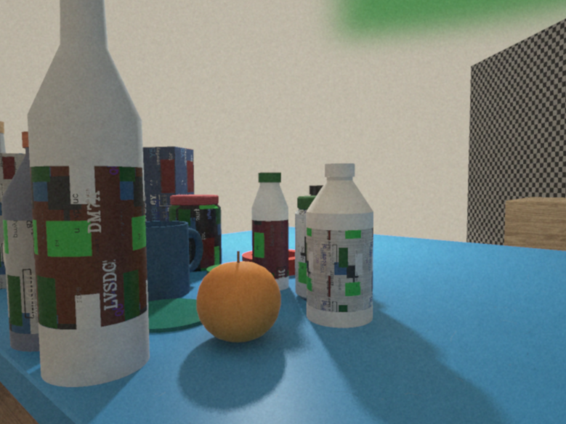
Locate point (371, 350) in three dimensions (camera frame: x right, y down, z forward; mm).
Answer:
(73, 114, 337)

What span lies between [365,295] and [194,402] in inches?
7.68

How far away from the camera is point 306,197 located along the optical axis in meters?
0.466

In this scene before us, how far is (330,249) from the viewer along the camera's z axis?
38.6 centimetres

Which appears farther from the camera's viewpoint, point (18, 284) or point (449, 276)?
point (449, 276)

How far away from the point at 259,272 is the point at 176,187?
440 millimetres

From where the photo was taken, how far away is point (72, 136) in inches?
10.60

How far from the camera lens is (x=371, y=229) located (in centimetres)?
39.9

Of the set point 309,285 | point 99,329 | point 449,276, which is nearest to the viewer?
point 99,329

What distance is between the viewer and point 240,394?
26.8 centimetres

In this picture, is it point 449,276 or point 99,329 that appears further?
point 449,276

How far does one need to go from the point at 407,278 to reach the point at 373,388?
332mm

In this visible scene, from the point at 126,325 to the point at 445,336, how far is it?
0.879 feet

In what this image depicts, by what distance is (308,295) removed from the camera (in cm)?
41.2

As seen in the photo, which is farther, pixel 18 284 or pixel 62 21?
pixel 18 284

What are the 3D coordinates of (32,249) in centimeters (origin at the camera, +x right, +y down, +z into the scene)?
(-20.3, 3.0, 33.5)

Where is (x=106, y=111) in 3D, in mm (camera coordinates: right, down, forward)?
(-119, -68, 277)

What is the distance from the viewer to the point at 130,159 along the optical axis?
0.294 m

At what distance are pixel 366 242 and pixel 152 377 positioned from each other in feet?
0.714

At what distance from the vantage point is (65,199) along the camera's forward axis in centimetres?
27.1

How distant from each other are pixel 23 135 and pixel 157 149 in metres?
0.399

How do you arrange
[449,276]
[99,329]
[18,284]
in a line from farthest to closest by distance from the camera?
[449,276]
[18,284]
[99,329]

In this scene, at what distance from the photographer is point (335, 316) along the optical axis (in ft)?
1.278
